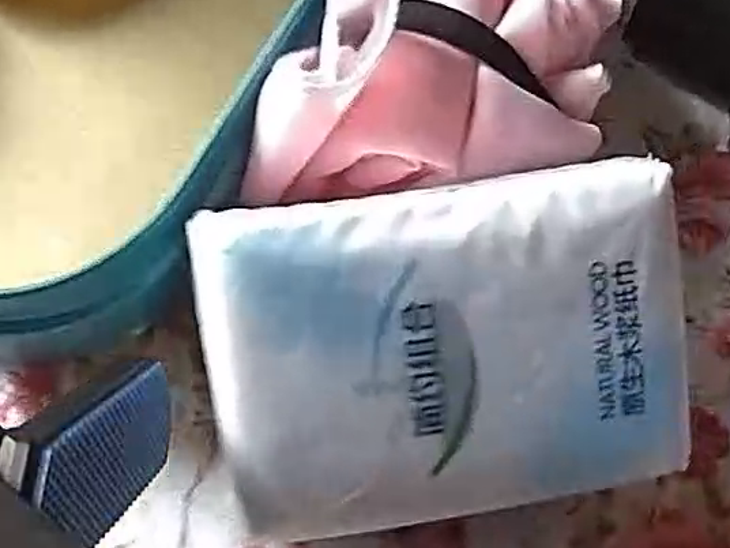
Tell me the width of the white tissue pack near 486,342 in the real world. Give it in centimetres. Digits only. 5.0
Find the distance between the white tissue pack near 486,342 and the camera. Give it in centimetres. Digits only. 14.8
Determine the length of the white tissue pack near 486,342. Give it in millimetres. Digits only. 73
